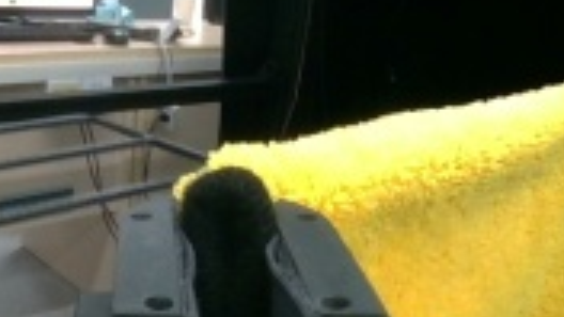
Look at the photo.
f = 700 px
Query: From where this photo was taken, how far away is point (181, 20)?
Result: 207.8 centimeters
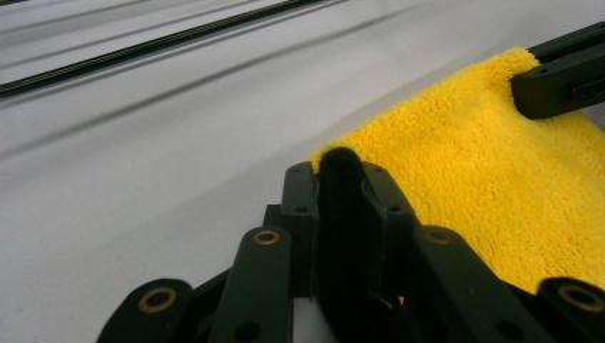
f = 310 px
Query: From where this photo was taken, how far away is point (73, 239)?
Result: 9.6 centimeters
